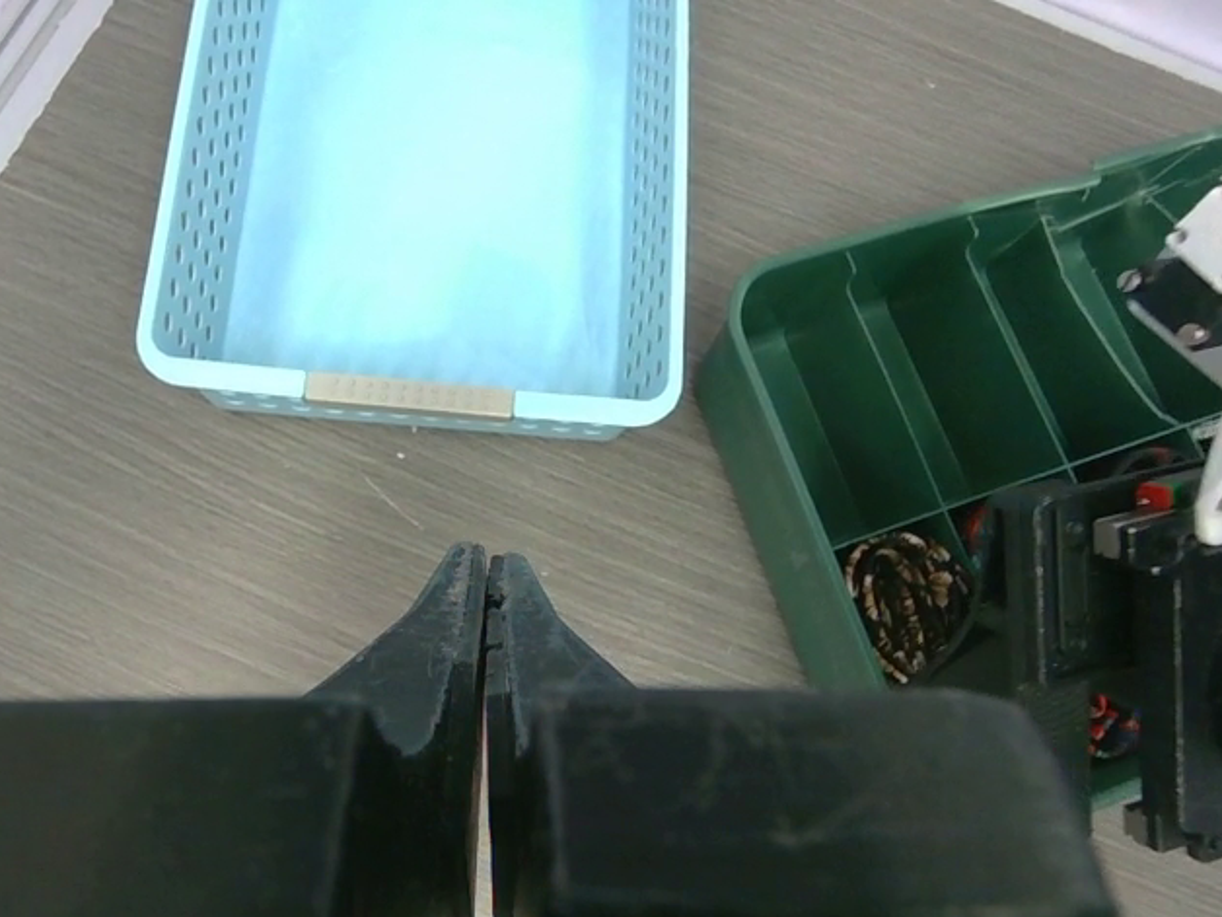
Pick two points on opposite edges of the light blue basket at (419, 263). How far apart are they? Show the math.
Actual size ≈ 20.9 cm
Edges: (158, 212), (683, 220)
Size in the image = √((683 - 158)² + (220 - 212)²) = 525 px
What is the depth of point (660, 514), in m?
0.40
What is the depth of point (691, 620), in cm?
39.0
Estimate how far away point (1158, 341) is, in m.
0.41
